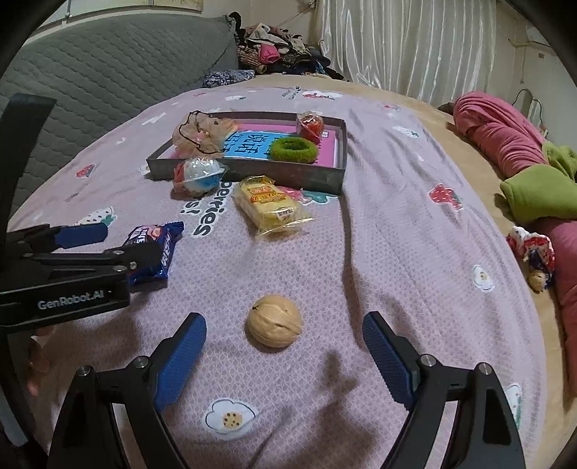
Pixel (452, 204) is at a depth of 10.4 in.
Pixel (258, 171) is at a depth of 11.1 in.
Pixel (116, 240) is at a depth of 8.1 in.
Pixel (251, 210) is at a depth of 8.5 in.
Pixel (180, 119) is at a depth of 20.0 in.
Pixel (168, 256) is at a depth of 7.0 in.
